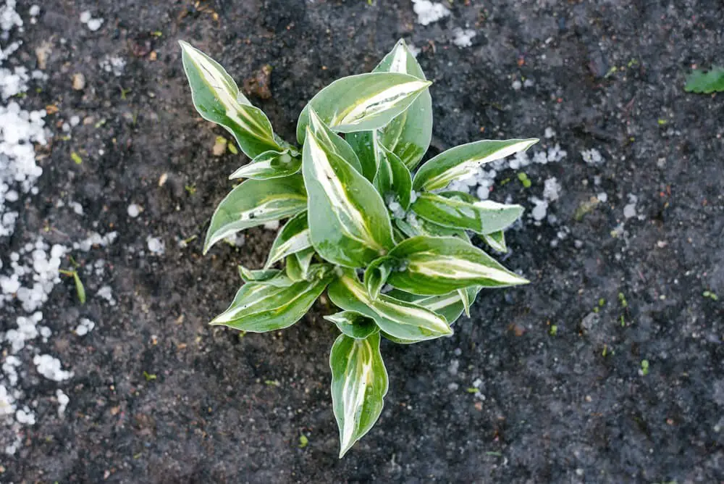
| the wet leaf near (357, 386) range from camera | 65.2 centimetres. |
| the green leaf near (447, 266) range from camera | 56.2 centimetres. |
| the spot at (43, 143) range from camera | 76.2 centimetres. |
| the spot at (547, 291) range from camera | 76.1 centimetres. |
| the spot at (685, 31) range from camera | 75.9 centimetres. |
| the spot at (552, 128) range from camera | 75.7 centimetres. |
